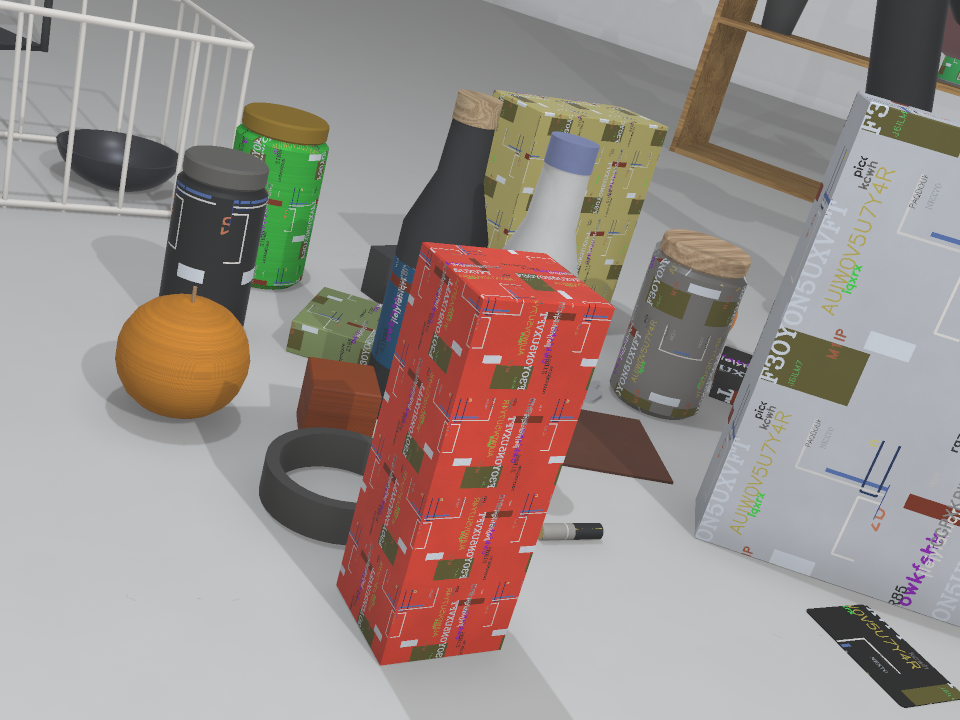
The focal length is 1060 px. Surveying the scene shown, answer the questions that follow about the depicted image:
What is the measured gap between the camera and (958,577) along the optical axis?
683mm

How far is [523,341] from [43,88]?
107.3 cm

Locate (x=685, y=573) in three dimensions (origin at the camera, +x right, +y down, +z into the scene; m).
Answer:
(0.129, 0.134, 0.667)

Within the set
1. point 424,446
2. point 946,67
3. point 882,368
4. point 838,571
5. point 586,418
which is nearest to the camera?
point 424,446

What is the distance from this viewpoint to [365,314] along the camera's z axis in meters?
0.846

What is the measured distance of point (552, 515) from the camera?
27.13 inches

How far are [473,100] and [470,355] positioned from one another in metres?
0.274

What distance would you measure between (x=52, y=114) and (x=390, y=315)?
70.6 cm

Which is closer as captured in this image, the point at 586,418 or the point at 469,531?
the point at 469,531

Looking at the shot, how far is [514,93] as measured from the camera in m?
0.898

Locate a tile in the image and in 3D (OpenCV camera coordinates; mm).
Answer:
(614, 448), at (102, 67, 800)

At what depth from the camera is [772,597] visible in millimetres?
668

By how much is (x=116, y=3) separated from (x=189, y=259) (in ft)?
4.798

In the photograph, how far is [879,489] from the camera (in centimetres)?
67.3

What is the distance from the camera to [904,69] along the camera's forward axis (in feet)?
3.544

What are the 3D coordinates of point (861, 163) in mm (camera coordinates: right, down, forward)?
(219, -113, 609)

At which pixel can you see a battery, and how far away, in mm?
(571, 531), 661 mm

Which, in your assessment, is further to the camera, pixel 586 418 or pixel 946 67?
pixel 946 67

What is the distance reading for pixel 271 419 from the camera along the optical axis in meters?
0.707
